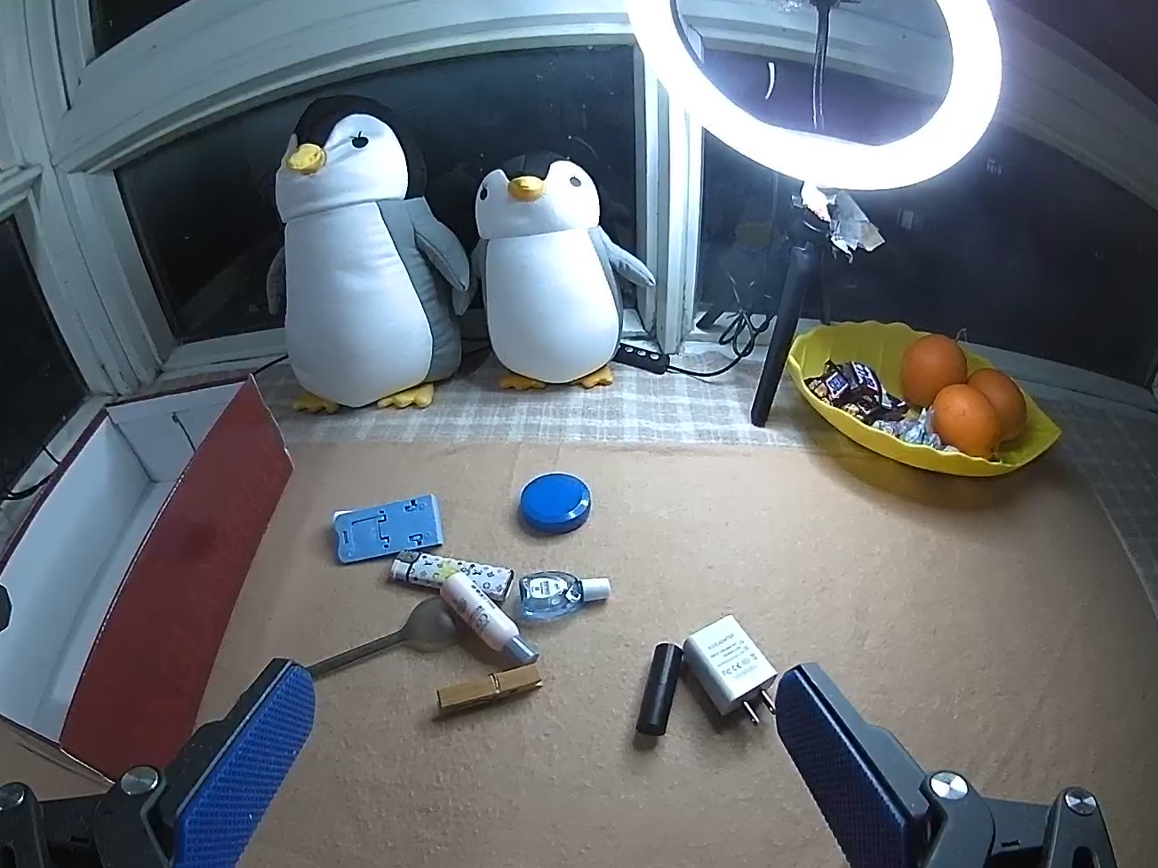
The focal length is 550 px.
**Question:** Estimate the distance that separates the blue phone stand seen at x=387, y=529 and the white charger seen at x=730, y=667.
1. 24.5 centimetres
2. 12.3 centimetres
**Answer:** 1. 24.5 centimetres

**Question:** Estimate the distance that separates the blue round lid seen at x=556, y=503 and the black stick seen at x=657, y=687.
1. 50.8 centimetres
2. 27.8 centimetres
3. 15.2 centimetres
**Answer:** 3. 15.2 centimetres

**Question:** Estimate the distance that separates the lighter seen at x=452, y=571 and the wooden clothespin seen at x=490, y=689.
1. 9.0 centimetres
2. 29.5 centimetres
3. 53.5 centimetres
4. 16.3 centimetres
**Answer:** 1. 9.0 centimetres

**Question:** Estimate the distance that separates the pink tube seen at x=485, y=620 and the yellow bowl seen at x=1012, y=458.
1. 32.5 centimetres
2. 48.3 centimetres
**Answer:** 2. 48.3 centimetres

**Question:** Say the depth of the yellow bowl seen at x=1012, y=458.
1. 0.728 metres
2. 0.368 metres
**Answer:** 2. 0.368 metres

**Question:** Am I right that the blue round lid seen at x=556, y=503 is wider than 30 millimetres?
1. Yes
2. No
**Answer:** 1. Yes

